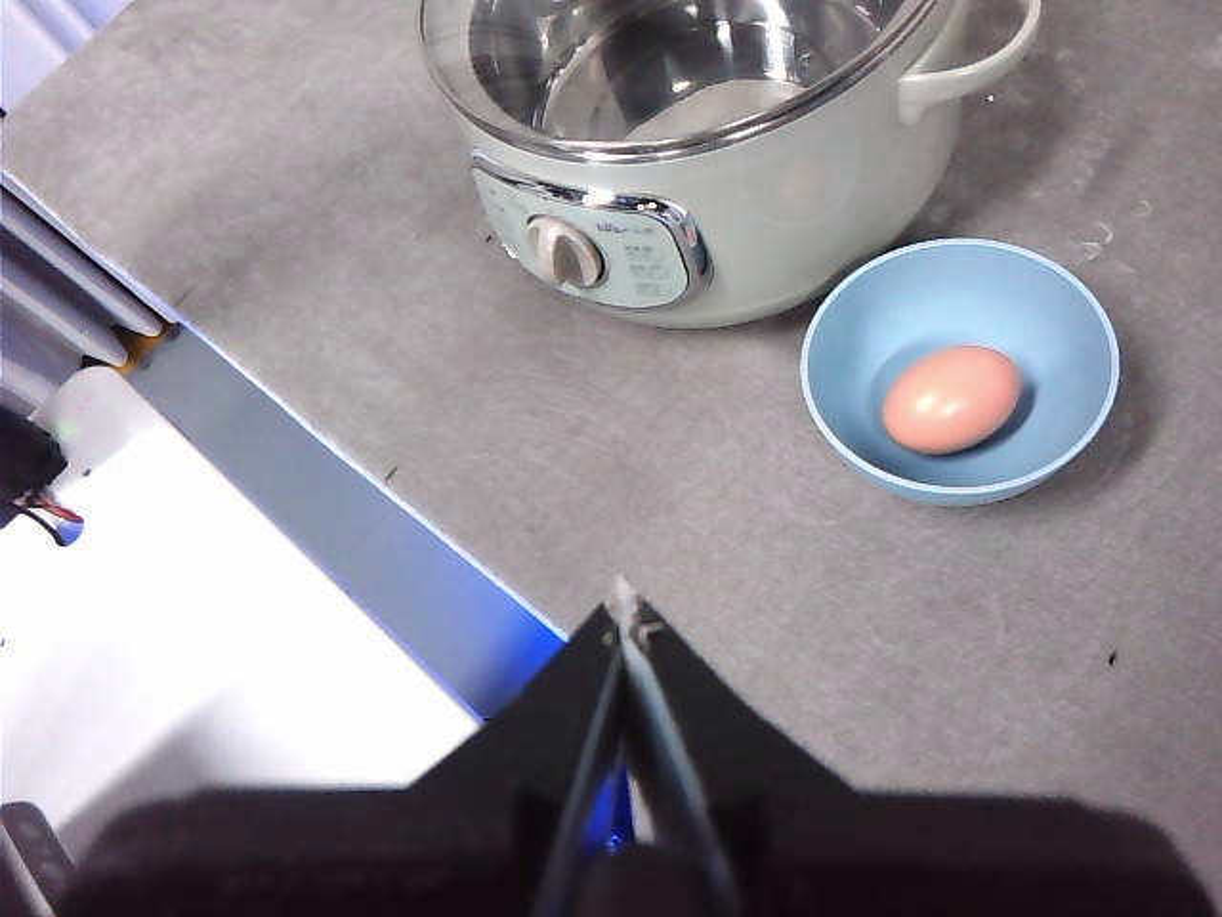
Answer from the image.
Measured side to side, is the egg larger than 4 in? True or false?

False

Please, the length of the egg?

2.3 in

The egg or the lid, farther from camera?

The lid

